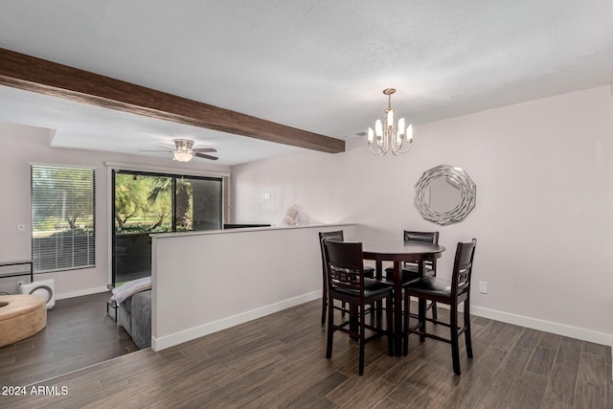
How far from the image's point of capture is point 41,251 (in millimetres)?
4738

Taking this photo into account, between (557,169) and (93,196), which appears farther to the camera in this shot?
(93,196)

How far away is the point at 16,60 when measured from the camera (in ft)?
6.82

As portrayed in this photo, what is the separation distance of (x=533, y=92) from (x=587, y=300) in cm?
209

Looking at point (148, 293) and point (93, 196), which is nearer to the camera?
point (148, 293)

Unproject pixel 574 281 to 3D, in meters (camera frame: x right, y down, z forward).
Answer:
(2.65, 0.76, 2.87)

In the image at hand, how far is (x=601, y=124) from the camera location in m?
2.74

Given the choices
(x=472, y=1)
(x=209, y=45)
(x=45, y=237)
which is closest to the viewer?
(x=472, y=1)

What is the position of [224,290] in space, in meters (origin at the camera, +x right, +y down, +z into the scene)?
(-0.89, 0.94, 3.15)

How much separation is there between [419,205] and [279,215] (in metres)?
3.05

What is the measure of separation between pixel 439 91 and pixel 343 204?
2.41 metres

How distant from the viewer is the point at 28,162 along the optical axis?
4.63 meters

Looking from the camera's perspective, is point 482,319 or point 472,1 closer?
point 472,1

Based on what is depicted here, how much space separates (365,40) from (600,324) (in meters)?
3.36

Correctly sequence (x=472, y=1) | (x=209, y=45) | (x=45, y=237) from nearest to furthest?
1. (x=472, y=1)
2. (x=209, y=45)
3. (x=45, y=237)

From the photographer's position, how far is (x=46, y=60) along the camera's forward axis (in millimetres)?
2195

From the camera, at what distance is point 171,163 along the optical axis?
6305 mm

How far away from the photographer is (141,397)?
1979 millimetres

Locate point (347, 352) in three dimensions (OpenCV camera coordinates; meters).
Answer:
(0.36, 1.32, 2.58)

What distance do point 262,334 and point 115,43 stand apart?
2762 mm

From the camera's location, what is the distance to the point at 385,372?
227 cm

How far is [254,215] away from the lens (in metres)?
6.68

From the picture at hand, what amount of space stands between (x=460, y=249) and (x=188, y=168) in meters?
5.93
